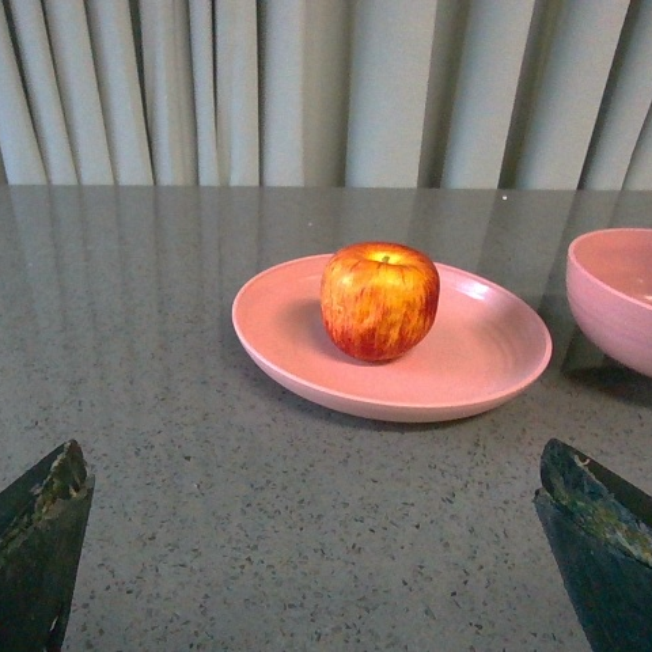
Query: To move the bowl near x=628, y=275 farther from the middle of the picture, which way would it have to go, left or right?
Result: right
Query: Should an alarm that triggers when the round red-and-yellow streaked apple near x=381, y=285 is left of the gripper in the camera view stay silent?
Result: yes
